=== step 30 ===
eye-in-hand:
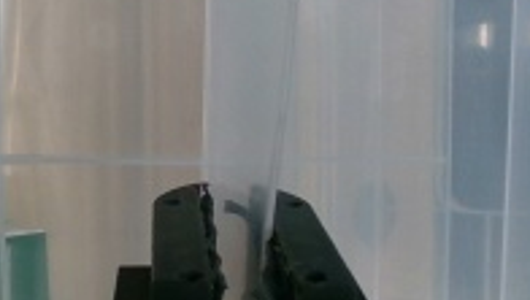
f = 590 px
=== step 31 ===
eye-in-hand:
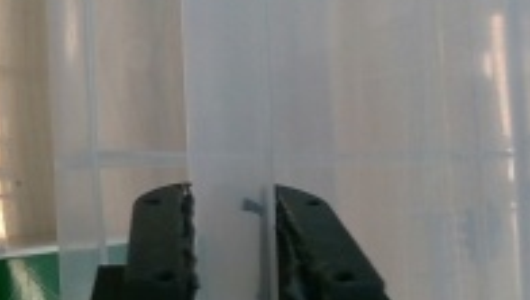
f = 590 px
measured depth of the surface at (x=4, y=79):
23.5 cm.
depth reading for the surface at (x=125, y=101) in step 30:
28.6 cm.
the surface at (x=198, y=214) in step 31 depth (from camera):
10.0 cm.
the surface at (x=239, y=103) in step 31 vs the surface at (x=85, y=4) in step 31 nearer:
The surface at (x=239, y=103) in step 31.
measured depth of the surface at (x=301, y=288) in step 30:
8.1 cm.
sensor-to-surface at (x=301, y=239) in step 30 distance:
9.4 cm.
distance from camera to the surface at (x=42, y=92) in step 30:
25.9 cm.
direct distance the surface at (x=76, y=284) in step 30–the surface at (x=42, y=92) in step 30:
9.3 cm.
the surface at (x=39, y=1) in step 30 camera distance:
26.0 cm.
